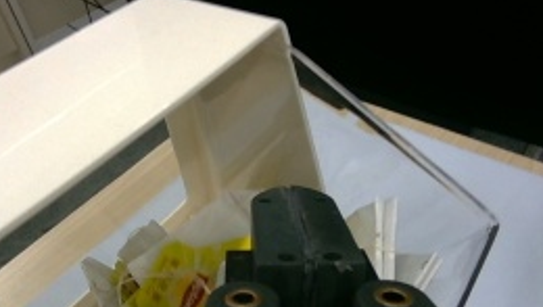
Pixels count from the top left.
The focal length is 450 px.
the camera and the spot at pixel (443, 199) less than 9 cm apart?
No.
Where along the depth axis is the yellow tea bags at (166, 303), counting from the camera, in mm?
Approximately 137 mm.
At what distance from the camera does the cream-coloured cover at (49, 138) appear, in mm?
Approximately 117 mm.
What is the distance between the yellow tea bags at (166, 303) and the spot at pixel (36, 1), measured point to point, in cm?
Approximately 154.4 cm.
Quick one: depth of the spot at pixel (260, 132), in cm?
Approximately 19.7 cm.
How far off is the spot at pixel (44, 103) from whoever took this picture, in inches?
Approximately 5.1 in.
